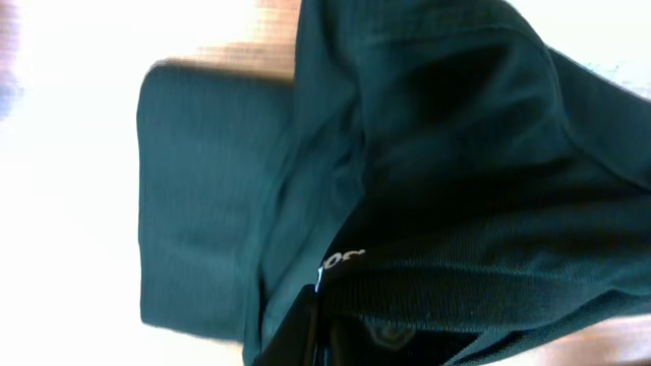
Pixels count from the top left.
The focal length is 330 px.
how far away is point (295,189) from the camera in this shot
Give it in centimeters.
17.1 cm
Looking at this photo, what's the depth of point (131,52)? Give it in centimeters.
13.1 cm
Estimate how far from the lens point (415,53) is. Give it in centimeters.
14.2 cm
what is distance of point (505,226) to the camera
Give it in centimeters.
17.4 cm
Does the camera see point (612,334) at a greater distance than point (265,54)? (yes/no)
yes
